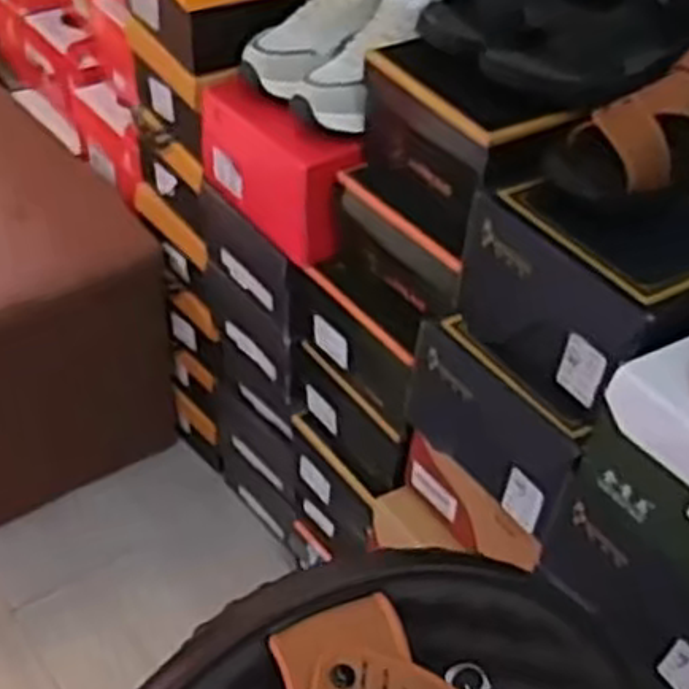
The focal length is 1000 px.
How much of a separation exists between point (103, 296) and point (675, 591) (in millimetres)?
866

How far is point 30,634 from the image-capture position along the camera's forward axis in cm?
132.1

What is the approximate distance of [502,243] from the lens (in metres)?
0.87

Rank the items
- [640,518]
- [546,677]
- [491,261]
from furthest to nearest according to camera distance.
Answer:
1. [491,261]
2. [640,518]
3. [546,677]

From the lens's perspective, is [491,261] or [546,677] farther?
[491,261]

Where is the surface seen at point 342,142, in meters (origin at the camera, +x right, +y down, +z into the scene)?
(-0.006, -0.196, 1.061)

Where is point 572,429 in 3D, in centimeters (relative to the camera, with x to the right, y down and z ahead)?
(18.5, 7.3, 83.4)

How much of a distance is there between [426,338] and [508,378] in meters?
0.10

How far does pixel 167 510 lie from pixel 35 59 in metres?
0.78

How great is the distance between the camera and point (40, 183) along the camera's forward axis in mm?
1514

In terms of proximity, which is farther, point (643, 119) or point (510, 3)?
point (510, 3)

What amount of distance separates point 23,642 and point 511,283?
2.823 feet

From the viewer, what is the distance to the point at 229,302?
131.9 centimetres

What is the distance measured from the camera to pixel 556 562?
87.2 cm

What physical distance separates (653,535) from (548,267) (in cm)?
22.7

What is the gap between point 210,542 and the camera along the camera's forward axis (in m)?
1.46

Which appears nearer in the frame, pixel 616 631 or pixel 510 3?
pixel 616 631

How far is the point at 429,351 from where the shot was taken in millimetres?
947

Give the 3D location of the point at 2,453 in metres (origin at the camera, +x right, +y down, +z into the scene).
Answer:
(-0.492, 0.156, 1.392)

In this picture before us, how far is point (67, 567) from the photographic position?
1.42m

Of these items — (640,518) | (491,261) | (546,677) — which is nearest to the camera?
(546,677)

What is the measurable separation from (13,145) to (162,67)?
430 millimetres

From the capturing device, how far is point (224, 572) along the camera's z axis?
1.42 meters
